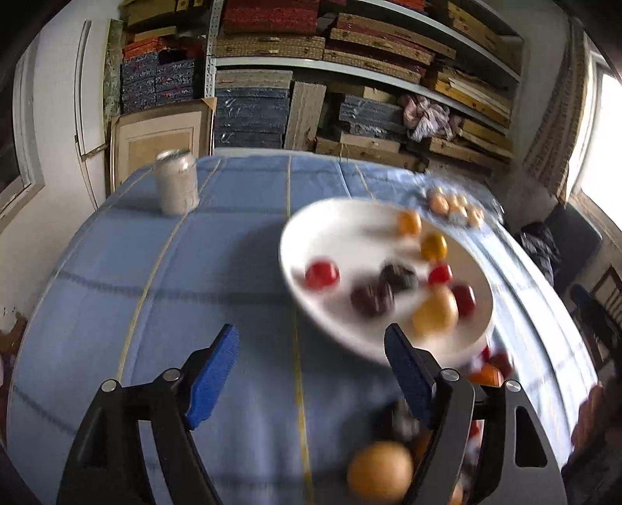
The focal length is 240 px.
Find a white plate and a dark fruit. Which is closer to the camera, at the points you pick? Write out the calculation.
White plate: pixel (350, 232), depth ≈ 31.5 cm
Dark fruit: pixel (402, 279), depth ≈ 23.3 cm
Comparison: 23.3 < 31.5
Closer to the camera: dark fruit
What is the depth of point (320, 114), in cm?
109.8
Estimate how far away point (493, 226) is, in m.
0.445
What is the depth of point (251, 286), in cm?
23.8
